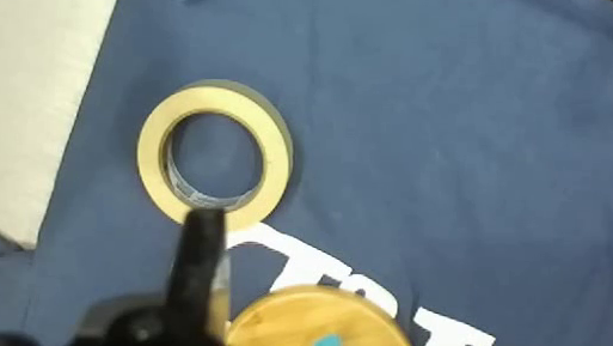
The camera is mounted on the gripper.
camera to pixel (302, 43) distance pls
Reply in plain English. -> Estimated at 63 centimetres.
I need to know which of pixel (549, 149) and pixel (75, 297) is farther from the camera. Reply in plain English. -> It's pixel (75, 297).
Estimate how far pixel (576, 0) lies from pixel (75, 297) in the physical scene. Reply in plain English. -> Straight line: 45 centimetres.
